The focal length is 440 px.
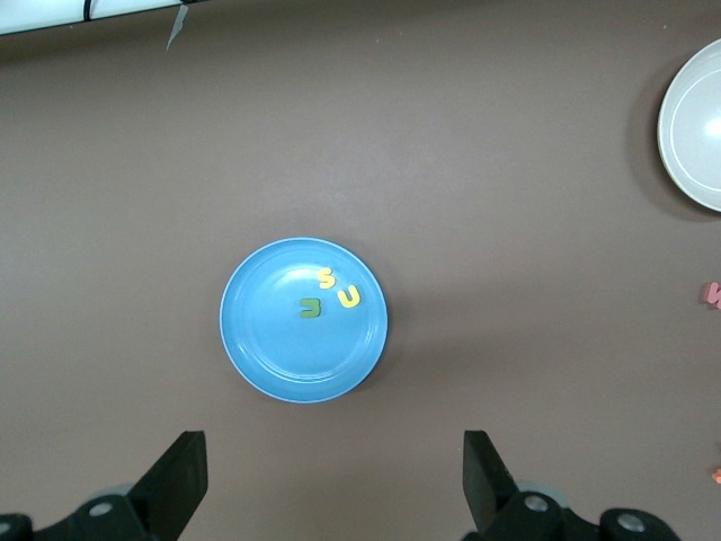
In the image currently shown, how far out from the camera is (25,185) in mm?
533

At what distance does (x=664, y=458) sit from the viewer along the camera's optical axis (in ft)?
1.768

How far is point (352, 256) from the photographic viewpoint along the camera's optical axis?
503 mm

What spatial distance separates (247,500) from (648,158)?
2.127 feet

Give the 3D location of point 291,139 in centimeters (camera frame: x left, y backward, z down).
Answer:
(8.6, -51.7, -16.2)

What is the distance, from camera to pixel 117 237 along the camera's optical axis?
1.754 feet

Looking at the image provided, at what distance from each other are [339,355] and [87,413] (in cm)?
33.8

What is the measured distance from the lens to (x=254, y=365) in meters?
0.530

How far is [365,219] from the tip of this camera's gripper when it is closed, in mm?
382

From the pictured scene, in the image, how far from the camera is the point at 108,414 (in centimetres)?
55.6

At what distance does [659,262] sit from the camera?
1.695ft

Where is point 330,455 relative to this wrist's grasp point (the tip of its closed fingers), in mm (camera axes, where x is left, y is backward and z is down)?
(32, -388, 167)

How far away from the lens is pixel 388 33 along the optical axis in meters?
0.502

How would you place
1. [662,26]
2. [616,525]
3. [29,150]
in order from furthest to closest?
[29,150] → [662,26] → [616,525]

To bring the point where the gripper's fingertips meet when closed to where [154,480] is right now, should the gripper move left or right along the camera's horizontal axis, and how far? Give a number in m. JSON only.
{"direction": "left", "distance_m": 0.046}

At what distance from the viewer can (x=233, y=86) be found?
514mm

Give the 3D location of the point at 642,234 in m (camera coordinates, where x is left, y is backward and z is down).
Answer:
(-0.331, -0.514, -0.048)

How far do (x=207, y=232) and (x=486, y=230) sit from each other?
1.102 ft

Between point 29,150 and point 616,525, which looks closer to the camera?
point 616,525

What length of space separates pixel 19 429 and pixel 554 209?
0.730m

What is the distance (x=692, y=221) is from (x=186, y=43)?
2.077 ft

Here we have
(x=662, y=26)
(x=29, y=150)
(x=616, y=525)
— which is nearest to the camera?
(x=616, y=525)

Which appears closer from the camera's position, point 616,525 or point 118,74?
point 616,525

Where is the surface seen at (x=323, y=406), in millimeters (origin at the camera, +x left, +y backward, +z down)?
(50, -547, 164)

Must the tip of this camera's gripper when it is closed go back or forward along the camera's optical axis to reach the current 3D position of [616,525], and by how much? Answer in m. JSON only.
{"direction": "back", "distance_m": 0.069}

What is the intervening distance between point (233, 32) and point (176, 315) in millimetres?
346
